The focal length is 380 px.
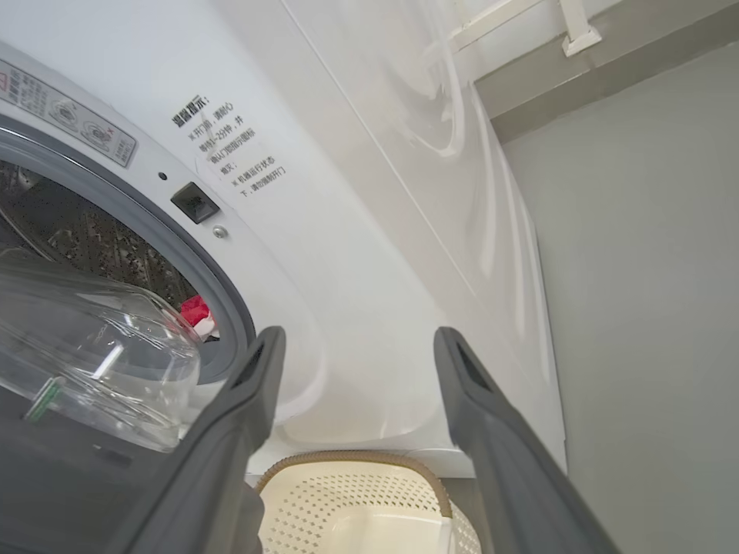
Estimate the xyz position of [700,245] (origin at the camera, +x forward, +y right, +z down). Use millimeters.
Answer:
(488, 418, -41)

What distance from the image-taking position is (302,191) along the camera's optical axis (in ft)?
0.568

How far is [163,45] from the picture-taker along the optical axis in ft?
0.430

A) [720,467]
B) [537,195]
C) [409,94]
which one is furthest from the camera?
[537,195]

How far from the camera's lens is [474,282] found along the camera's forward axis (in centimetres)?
28.4

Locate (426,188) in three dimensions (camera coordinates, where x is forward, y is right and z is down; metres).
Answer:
(0.248, 0.036, -0.058)

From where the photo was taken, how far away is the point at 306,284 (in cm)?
22.9

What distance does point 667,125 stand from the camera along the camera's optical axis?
24.87 inches

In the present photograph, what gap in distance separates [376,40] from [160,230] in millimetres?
187

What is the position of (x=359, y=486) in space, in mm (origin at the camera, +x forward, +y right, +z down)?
(500, -15, 281)

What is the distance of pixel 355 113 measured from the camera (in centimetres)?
18.9

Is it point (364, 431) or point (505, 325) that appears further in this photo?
point (364, 431)

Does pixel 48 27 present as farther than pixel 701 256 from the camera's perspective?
No

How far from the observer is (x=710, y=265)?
0.466 meters

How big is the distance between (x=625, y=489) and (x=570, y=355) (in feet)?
0.524

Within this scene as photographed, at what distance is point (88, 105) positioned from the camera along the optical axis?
174 millimetres

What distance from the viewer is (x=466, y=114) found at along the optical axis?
0.412 meters

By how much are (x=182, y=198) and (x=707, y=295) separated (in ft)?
1.840

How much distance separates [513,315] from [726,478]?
0.242 metres

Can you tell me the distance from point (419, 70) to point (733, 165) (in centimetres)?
51.1

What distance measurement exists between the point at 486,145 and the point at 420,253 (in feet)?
1.026

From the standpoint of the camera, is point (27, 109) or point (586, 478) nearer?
point (27, 109)

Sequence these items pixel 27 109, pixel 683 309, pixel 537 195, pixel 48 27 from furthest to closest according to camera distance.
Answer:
pixel 537 195
pixel 683 309
pixel 27 109
pixel 48 27
